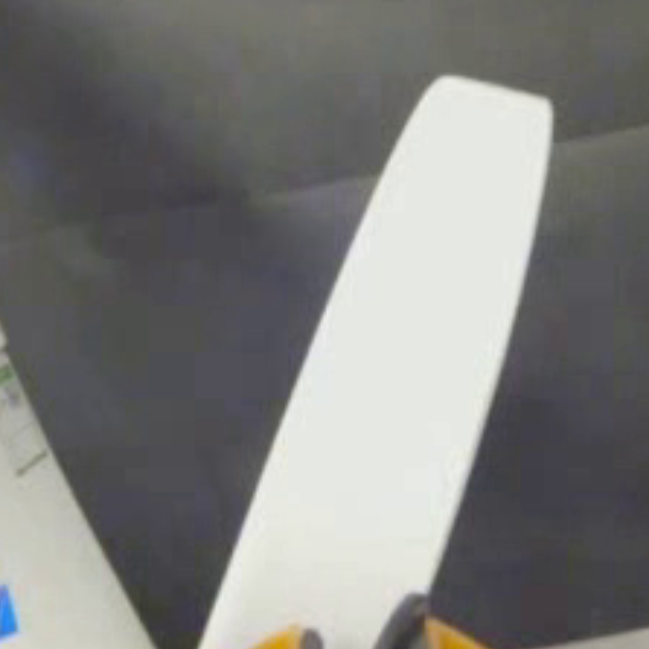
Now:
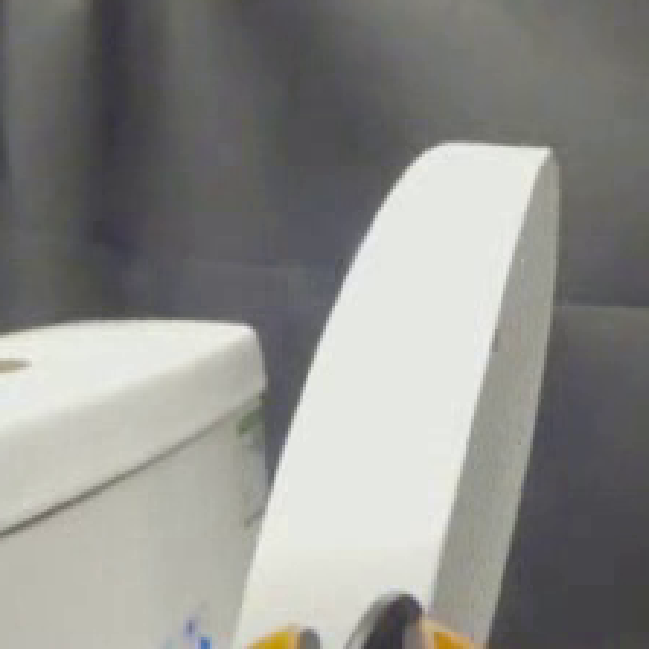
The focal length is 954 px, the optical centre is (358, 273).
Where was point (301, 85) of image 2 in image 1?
[16, 60]
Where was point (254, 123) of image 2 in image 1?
out of view
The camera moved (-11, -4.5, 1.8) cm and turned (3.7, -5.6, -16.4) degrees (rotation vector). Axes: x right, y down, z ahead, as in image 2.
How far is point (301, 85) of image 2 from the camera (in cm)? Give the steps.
Match in image 1: (16, 60)
Lens distortion: too large to triangulate
Estimated depth ~ 76.6 cm
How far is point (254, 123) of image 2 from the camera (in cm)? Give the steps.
Match in image 1: out of view, so can't triangulate
Estimated depth ~ 77.9 cm
